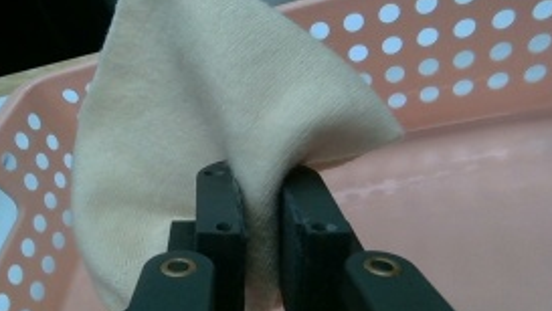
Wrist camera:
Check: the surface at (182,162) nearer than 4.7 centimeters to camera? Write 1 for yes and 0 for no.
0
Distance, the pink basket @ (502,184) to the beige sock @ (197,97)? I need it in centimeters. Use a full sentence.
As the crow flies, the pink basket @ (502,184) to the beige sock @ (197,97) is 15.6 centimeters.
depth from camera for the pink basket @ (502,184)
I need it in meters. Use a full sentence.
The camera is separated from the pink basket @ (502,184) by 0.206 meters.
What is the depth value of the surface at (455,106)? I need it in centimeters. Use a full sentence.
Seen from the camera, the surface at (455,106) lies at a depth of 22.3 centimeters.
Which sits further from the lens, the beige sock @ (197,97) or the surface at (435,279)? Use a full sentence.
From the camera's viewpoint, the farther of the surface at (435,279) and the beige sock @ (197,97) is the surface at (435,279).
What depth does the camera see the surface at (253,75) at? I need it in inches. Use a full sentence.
The surface at (253,75) lies at roughly 3.9 inches from the camera.
